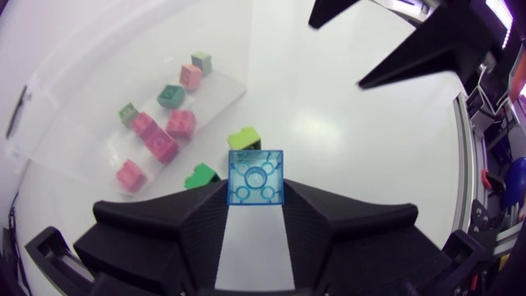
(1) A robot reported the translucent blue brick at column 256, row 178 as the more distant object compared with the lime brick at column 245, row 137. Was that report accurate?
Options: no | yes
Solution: no
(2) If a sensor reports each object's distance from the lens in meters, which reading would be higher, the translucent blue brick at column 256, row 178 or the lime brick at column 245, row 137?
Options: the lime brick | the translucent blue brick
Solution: the lime brick
